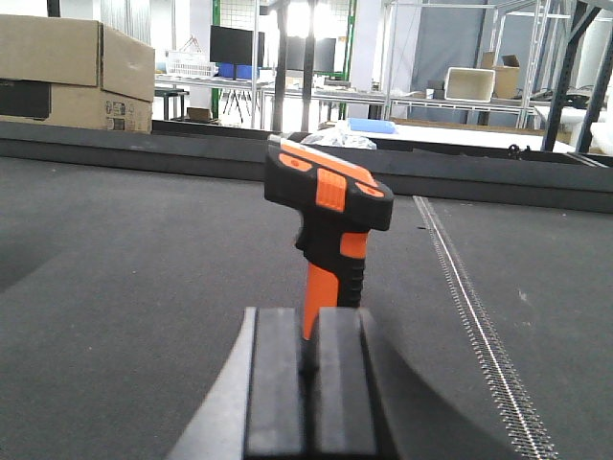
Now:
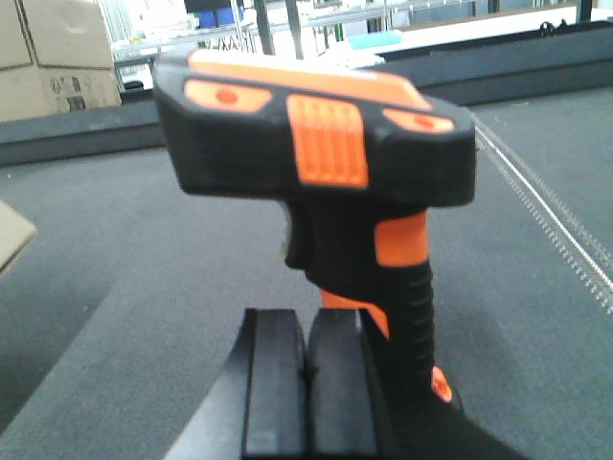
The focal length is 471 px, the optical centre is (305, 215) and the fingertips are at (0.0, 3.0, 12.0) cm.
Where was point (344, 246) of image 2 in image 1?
[326, 240]
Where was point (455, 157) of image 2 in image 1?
[381, 208]
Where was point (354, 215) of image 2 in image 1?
[333, 225]
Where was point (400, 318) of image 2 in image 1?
[345, 284]
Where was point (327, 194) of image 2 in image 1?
[324, 212]
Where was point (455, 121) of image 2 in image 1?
[384, 193]
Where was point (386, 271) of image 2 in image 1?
[343, 258]
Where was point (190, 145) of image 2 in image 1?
[276, 178]
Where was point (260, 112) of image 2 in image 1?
[306, 172]
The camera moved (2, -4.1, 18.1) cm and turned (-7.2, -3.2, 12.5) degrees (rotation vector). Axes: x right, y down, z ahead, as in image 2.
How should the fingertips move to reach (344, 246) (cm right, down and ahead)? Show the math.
Match in image 1: (326, 240)
Lens distortion: small
Without the rotation = (326, 240) rotated by (7.2, 3.2, -12.5) degrees = (351, 173)
Parallax in y = 173 - 246 = -73 px
Pixels from centre = 173 - 215 = -42 px
Depth = (focal length * move down - pixels from centre * move ahead) / parallax = (471 * (-4.1) - (-42) * 18.1) / (-73) = (-1931.1 - (-760.2)) / (-73) = -1170.9 / (-73) = 16.0 cm
Right of the camera = (x - centre x) * depth / focal length = (344 - 305) * 16.0 / 471 = 1.3 cm
Down from the camera = (y - centre y) * depth / focal length = (246 - 215) * 16.0 / 471 = 1.1 cm
Offset = (right, down, depth) - fingertips = (1.3, 1.1, 16.0) - (0.0, 3.0, 12.0) = (1.3, -1.9, 4.0) cm
Between the fingers? no
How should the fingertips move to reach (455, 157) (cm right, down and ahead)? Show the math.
Match in image 1: (381, 208)
Lens distortion: small
Without the rotation = (381, 208) rotated by (7.2, 3.2, -12.5) degrees = (399, 129)
Parallax in x = 399 - 455 = -56 px
Pixels from centre = 399 - 305 = 94 px
Depth = (focal length * move right - pixels from centre * move ahead) / parallax = (471 * 2 - 94 * 18.1) / (-56) = (942 - 1701.4) / (-56) = -759.4 / (-56) = 13.6 cm
Right of the camera = (x - centre x) * depth / focal length = (455 - 305) * 13.6 / 471 = 4.3 cm
Down from the camera = (y - centre y) * depth / focal length = (157 - 215) * 13.6 / 471 = -1.7 cm
Offset = (right, down, depth) - fingertips = (4.3, -1.7, 13.6) - (0.0, 3.0, 12.0) = (4.3, -4.7, 1.6) cm
Between the fingers? no
